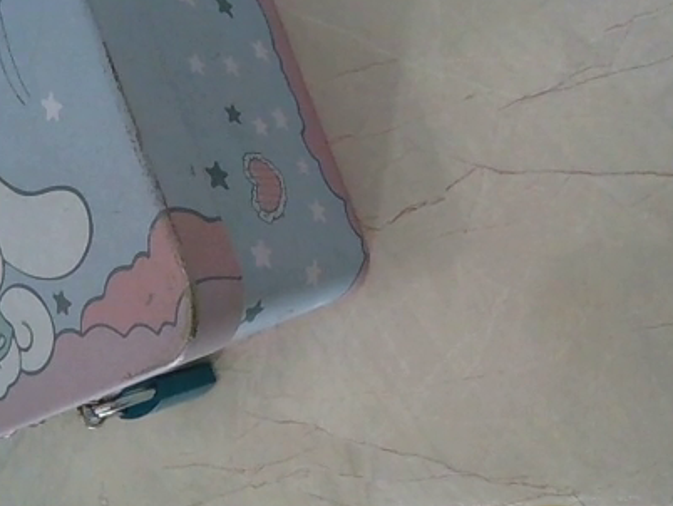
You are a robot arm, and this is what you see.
Euclidean distance the spot at pixel x=544, y=486 to the padlock seen at x=161, y=391: 11.7 cm
farther from lens, the padlock seen at x=161, y=391 or the spot at pixel x=34, y=319: the padlock seen at x=161, y=391
far object the spot at pixel x=467, y=374 vs the spot at pixel x=210, y=213: the spot at pixel x=467, y=374
front-most of the spot at pixel x=544, y=486, the spot at pixel x=168, y=270: the spot at pixel x=168, y=270
the spot at pixel x=51, y=148 distance to camera: 13.9 cm
the spot at pixel x=218, y=186 z distance from camera: 14.1 cm
